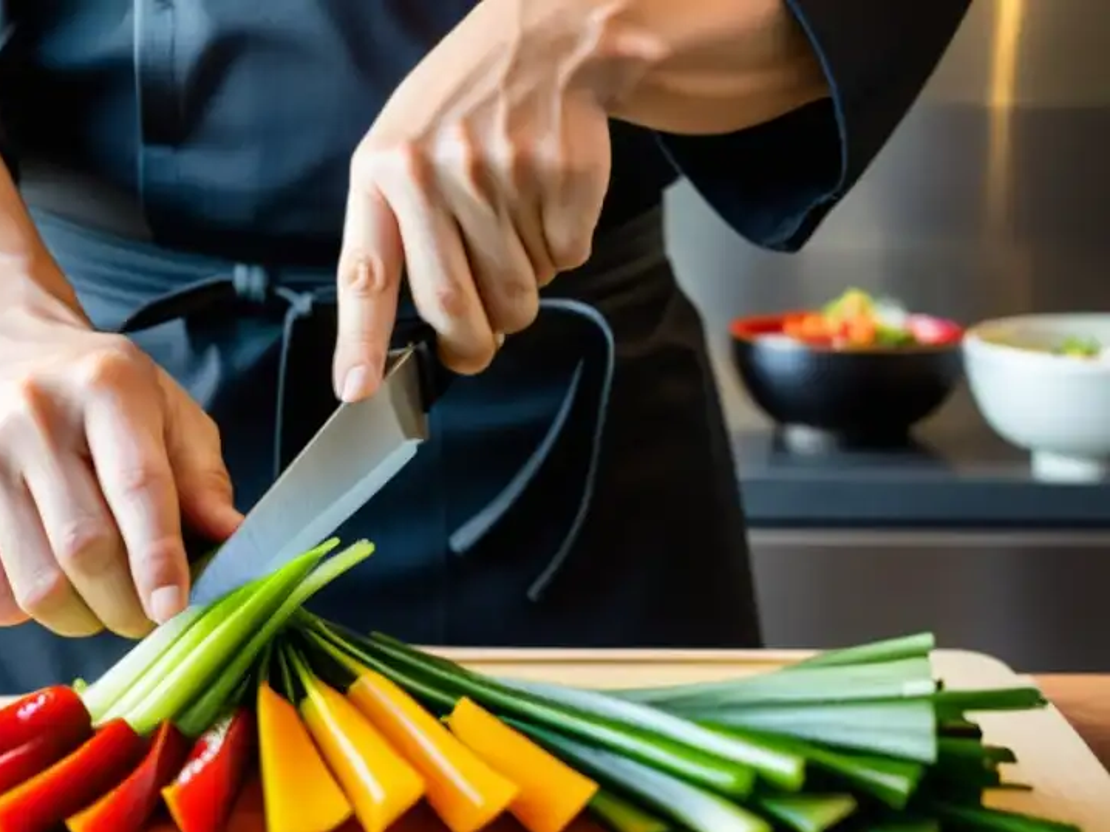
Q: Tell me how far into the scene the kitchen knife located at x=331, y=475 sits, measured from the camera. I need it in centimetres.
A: 128.0 cm or so.
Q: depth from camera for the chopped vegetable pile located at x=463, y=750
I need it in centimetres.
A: The camera is 123.7 cm from the chopped vegetable pile located at x=463, y=750.
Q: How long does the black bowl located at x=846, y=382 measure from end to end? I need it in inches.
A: close to 6.0 in
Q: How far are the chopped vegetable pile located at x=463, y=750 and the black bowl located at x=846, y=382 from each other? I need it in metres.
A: Estimated: 0.909 m.
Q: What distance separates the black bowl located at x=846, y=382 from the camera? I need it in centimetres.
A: The depth is 206.8 cm.
